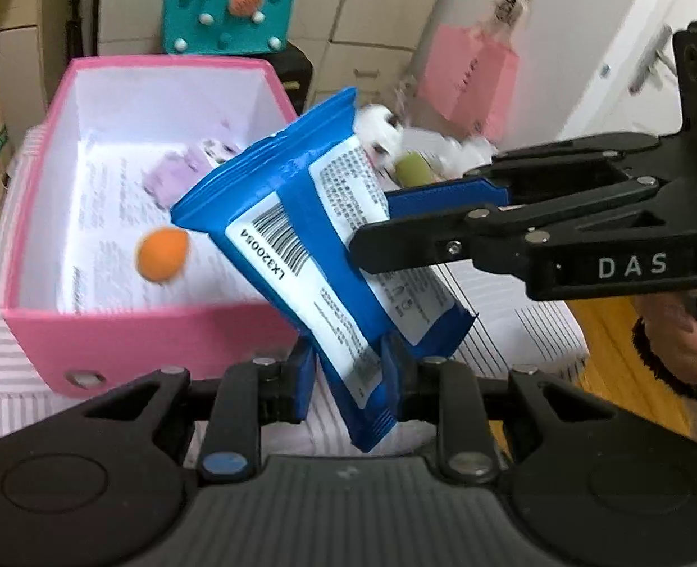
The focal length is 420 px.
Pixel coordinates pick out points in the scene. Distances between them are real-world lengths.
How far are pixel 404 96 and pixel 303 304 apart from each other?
1.378 m

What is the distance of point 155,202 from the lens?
1.192 ft

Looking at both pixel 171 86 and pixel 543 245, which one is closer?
pixel 543 245

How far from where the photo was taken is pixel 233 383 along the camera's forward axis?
0.094 meters

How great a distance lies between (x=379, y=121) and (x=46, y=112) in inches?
44.27

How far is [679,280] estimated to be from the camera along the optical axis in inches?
3.38

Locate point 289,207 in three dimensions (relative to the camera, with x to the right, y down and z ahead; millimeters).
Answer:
(-19, -25, 135)

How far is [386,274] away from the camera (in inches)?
6.30

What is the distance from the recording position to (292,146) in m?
0.137

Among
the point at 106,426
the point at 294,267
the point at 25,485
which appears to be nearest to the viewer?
the point at 25,485

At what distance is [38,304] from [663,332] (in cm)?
34.4

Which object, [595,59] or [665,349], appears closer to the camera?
[665,349]

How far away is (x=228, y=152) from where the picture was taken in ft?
1.264

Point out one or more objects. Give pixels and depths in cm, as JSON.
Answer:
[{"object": "orange ball", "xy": [163, 254], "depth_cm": 30.2}, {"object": "blue wipes pack", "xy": [319, 257], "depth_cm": 14.5}]

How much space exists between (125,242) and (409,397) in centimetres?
31.2

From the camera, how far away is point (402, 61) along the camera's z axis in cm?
132.5

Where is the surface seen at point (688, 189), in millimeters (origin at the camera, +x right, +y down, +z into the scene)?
(112, -27, 101)

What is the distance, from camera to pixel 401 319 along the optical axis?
0.162 metres
